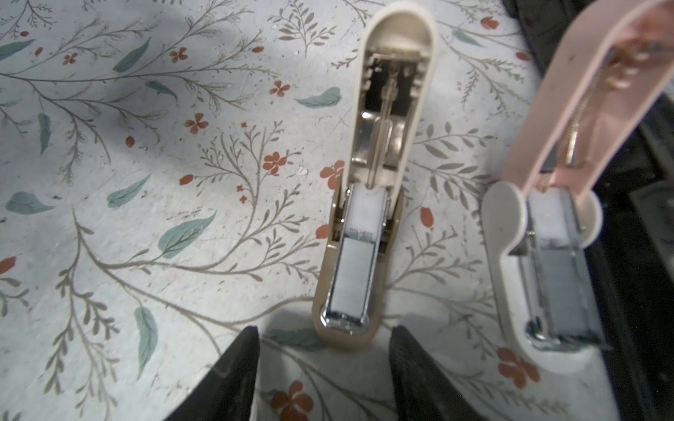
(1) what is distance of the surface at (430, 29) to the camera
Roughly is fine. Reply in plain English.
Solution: From where the picture was taken, the surface at (430, 29) is about 6 cm away.
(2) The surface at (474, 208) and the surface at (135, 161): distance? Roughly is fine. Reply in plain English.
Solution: The segment joining the surface at (474, 208) and the surface at (135, 161) has a length of 19 cm.
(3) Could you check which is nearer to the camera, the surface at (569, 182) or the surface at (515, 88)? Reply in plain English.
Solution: Measured from the camera, the closer of the surface at (569, 182) and the surface at (515, 88) is the surface at (569, 182).
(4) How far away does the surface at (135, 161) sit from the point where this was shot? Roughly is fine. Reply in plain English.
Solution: Seen from the camera, the surface at (135, 161) lies at a depth of 14 cm.
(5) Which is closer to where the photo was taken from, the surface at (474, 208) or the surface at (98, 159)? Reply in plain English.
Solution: In this photo, of the surface at (474, 208) and the surface at (98, 159), the one closer to the camera is the surface at (474, 208).
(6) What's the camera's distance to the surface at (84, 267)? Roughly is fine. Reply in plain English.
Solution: Seen from the camera, the surface at (84, 267) lies at a depth of 12 cm.
